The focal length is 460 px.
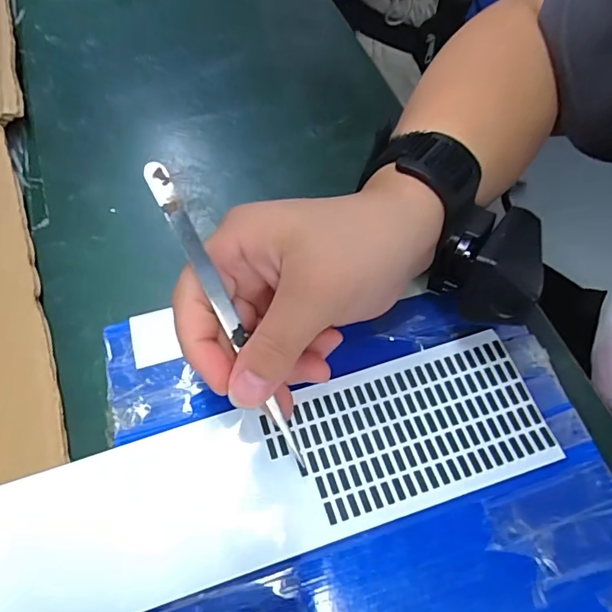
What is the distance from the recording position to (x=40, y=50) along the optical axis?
36.2cm

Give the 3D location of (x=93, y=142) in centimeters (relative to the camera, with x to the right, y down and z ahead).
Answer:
(-14.5, -11.2, 31.2)

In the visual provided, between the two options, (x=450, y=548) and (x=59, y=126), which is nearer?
(x=450, y=548)

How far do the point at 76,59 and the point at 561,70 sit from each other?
33.9 cm

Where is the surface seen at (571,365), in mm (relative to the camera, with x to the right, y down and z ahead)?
(137, 31, 245)

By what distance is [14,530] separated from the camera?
0.607 ft

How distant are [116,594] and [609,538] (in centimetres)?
20.1

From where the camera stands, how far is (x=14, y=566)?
0.583ft

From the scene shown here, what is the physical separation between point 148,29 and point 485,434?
1.281 ft

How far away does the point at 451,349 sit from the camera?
0.752 feet

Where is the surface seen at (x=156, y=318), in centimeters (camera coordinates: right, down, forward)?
(-7.9, 0.7, 23.9)

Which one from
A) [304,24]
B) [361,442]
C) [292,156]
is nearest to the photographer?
[361,442]

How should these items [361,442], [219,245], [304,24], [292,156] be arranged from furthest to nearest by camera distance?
[304,24]
[292,156]
[361,442]
[219,245]

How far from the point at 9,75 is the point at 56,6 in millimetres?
128

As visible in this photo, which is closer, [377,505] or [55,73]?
[377,505]

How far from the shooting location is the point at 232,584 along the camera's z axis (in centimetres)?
18.0

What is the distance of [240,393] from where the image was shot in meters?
0.18

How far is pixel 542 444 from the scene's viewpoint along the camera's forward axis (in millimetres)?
210

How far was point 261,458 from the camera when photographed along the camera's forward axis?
7.96 inches

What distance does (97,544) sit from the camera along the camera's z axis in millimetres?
185

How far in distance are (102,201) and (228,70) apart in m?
0.15

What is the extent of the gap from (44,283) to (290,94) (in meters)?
0.21

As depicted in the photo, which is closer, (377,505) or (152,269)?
(377,505)
